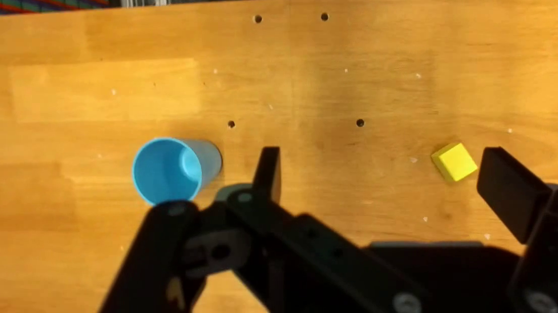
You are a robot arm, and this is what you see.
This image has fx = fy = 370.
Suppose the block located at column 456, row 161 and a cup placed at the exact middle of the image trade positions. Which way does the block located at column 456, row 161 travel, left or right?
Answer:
left
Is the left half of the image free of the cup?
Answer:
no
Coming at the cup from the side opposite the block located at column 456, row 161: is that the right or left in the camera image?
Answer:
left
